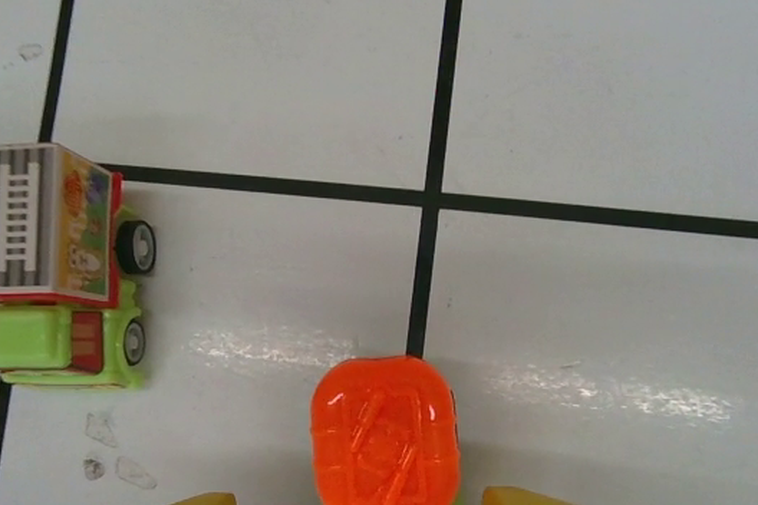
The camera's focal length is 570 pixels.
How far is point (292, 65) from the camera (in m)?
0.139
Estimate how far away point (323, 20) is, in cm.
13.9
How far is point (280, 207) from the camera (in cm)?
13.7
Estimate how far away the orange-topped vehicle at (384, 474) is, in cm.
9.6
